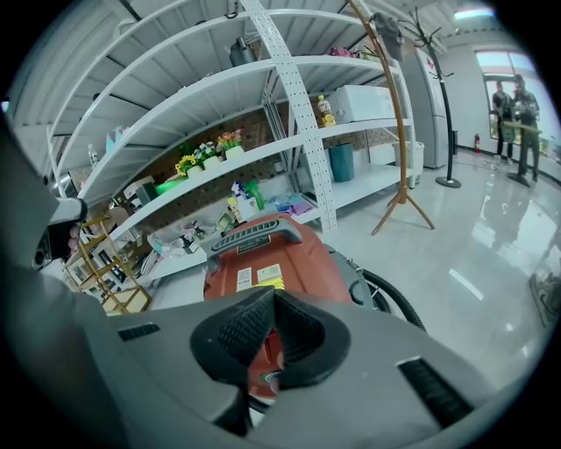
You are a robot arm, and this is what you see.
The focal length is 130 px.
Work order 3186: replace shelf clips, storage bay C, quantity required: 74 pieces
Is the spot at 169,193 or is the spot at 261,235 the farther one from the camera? The spot at 169,193
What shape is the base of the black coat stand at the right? Round and flat
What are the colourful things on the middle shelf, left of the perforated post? They are small potted flowers.
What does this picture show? A wide-angle view from behind a gripper shows a red machine with a black hose in front of white metal shelves holding assorted household items, with a glossy floor and two people in the background.
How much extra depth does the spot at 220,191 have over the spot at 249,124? 8.8 in
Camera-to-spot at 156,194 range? 24.9 in
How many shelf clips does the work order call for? The work order calls for 74 pieces.
